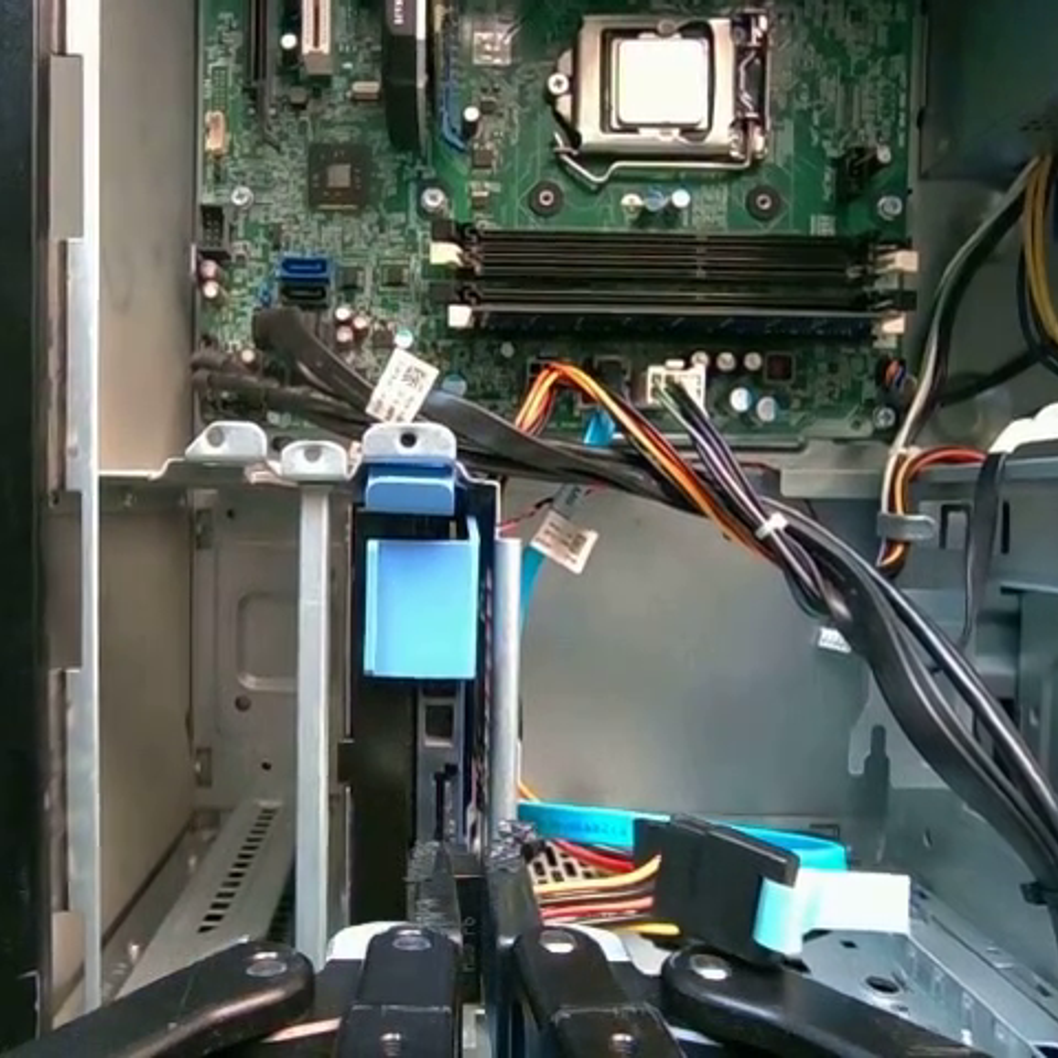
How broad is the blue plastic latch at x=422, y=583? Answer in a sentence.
The blue plastic latch at x=422, y=583 is approximately 2.1 cm in width.

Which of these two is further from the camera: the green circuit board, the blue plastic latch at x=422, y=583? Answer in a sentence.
When the green circuit board and the blue plastic latch at x=422, y=583 are compared by camera distance, the farther is the green circuit board.

